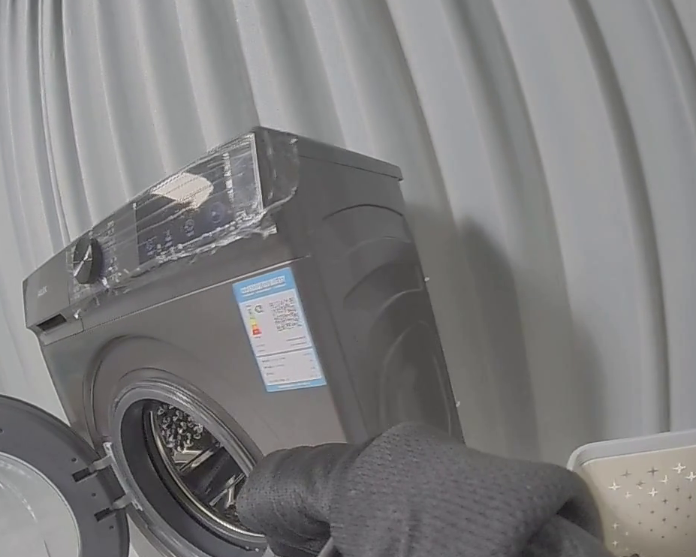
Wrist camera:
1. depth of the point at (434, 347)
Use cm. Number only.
65.6
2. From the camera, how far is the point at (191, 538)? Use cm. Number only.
55.6
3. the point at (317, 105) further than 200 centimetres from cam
Nope
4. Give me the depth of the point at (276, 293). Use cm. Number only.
35.6
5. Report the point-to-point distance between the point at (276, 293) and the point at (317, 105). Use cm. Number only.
72.2
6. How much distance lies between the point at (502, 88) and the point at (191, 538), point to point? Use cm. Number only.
106.6
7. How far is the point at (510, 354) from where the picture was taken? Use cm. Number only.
82.5
